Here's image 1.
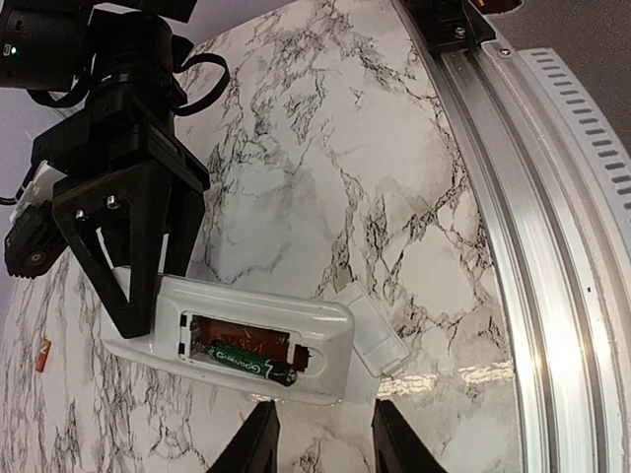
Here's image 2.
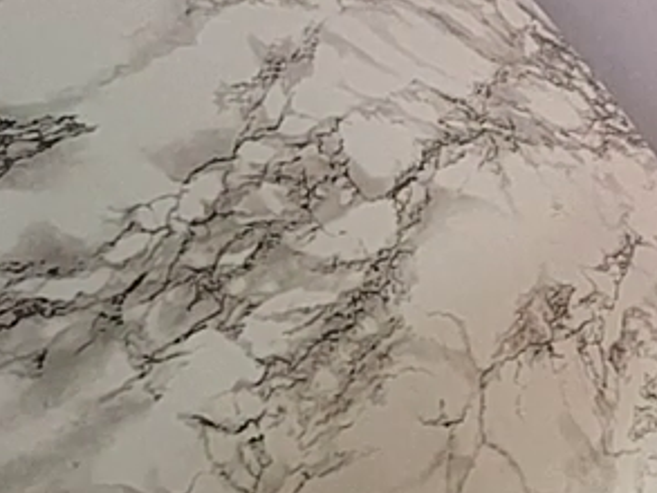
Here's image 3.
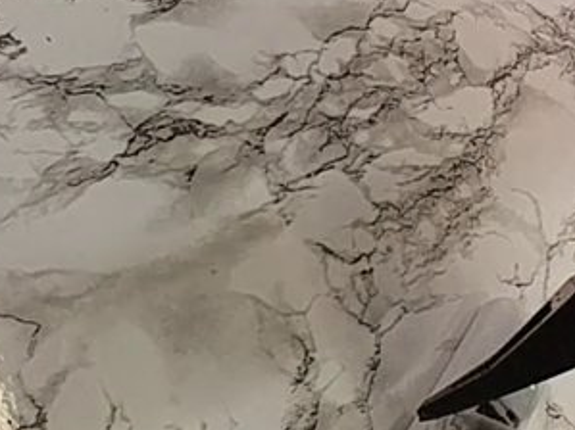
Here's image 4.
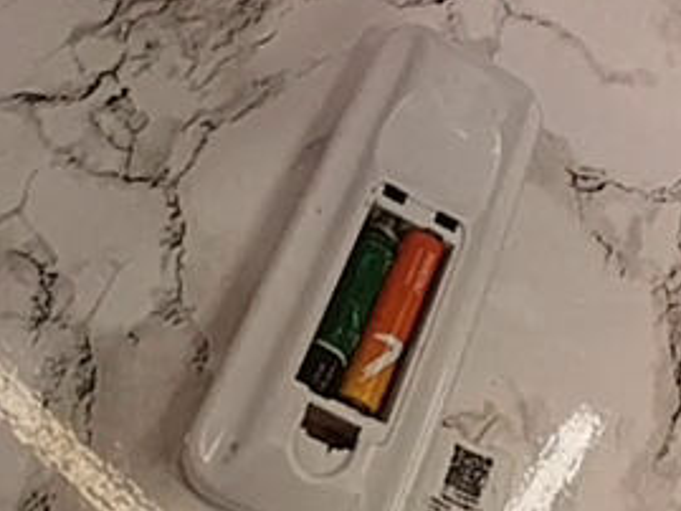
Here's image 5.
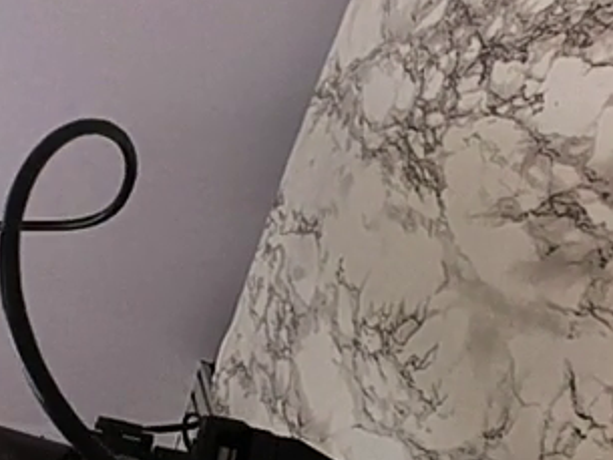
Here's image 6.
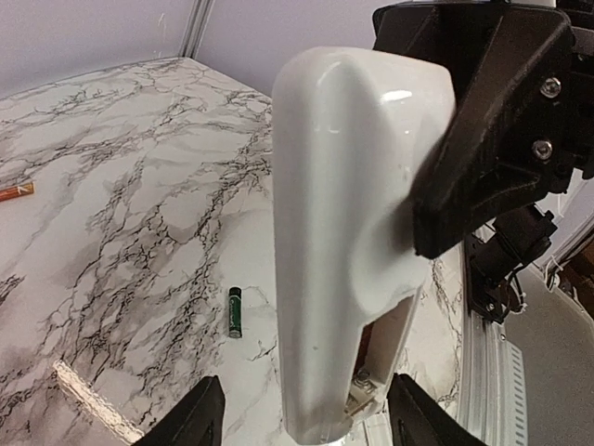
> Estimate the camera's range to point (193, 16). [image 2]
0.397 m
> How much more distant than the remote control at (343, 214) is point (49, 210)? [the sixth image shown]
0.168 m
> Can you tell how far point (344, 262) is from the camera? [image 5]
0.505 m
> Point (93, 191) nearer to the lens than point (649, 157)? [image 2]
Yep
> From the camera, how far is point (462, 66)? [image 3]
0.369 m
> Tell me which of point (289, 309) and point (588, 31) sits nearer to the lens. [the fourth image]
Point (289, 309)
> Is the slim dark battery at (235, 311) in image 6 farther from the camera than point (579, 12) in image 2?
Nope
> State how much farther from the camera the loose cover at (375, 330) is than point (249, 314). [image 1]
0.044 m
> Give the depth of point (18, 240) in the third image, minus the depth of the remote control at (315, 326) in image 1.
0.065 m
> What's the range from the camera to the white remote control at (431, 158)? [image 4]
0.200 m
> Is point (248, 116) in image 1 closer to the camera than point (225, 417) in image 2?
Nope
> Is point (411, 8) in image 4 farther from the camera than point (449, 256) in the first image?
Yep
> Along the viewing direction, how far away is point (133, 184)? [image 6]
0.292 m
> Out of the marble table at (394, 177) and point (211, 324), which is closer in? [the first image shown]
Point (211, 324)
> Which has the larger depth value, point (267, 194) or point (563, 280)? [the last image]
Point (563, 280)
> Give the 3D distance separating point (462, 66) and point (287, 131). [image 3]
0.147 m
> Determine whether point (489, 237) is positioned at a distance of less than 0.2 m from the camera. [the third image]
Nope
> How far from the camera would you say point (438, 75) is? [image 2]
0.512 m
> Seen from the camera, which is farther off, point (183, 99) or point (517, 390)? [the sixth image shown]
Point (183, 99)
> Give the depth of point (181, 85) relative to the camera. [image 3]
0.257 m
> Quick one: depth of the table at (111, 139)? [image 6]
0.326 m
